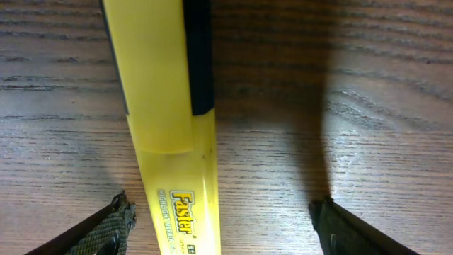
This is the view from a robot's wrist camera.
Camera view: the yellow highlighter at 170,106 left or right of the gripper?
left
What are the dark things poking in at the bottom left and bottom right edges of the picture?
the gripper's fingertips
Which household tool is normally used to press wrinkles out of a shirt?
an iron
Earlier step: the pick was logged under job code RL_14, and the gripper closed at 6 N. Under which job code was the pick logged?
RL_14
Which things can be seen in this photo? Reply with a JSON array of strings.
["long yellow and black item with a printed label", "wood-grain surface", "two dark gripper fingertips"]
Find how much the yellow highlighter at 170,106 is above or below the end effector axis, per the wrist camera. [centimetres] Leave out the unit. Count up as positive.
5.2
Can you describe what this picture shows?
A long yellow item with a black strip and printed lettering lies on a brown wood-grain surface, with two dark gripper fingertips at the lower edges.
